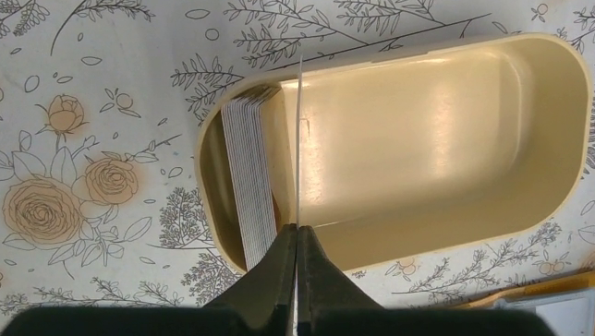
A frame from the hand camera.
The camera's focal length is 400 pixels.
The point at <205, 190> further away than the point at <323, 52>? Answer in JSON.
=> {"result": false}
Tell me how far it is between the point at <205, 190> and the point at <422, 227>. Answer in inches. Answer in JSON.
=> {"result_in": 4.8}
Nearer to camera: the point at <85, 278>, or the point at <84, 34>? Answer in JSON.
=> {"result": "point at <84, 34>"}
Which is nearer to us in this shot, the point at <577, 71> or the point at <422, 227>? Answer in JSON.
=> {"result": "point at <577, 71>"}
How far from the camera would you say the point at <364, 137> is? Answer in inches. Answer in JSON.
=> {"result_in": 8.6}
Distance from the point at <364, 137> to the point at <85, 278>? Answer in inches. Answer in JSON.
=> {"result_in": 7.0}
